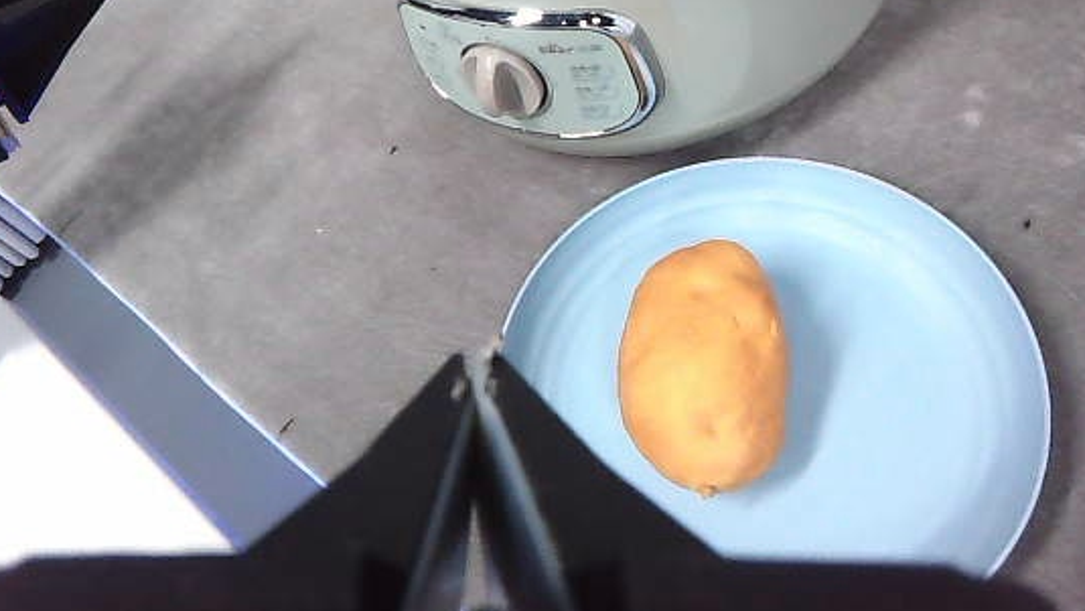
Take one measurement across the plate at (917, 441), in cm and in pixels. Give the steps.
Physical size ≈ 19.9 cm
Opposite edges: (506, 337), (1044, 380)
Size in pixels = √((1044 - 506)² + (380 - 337)²) = 540 px
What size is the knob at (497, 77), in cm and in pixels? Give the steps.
Physical size ≈ 4.0 cm
Opposite edges: (468, 48), (534, 114)
Size in pixels = √((534 - 468)² + (114 - 48)²) = 93 px
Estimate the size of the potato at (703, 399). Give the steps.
Physical size ≈ 9.1 cm
Opposite edges: (703, 242), (703, 494)
Size in pixels = 494 - 242 = 252 px
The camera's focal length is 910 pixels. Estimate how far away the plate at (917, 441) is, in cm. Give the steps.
Depth = focal length × physical size / size in pixels = 910 × 19.9 / 540 = 33.5 cm
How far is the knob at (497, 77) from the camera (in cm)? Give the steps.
Depth = focal length × physical size / size in pixels = 910 × 4.0 / 93 = 39.1 cm
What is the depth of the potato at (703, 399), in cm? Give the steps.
Depth = focal length × physical size / size in pixels = 910 × 9.1 / 252 = 32.9 cm
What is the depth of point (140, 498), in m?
0.442
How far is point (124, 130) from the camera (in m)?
0.587
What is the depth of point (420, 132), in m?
0.503
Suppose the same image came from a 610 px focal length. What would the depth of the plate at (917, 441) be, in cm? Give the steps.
Depth = focal length × physical size / size in pixels = 610 × 19.9 / 540 = 22.5 cm
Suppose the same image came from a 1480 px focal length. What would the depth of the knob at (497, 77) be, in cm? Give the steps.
Depth = focal length × physical size / size in pixels = 1480 × 4.0 / 93 = 63.7 cm
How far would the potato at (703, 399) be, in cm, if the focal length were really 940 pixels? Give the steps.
Depth = focal length × physical size / size in pixels = 940 × 9.1 / 252 = 33.9 cm
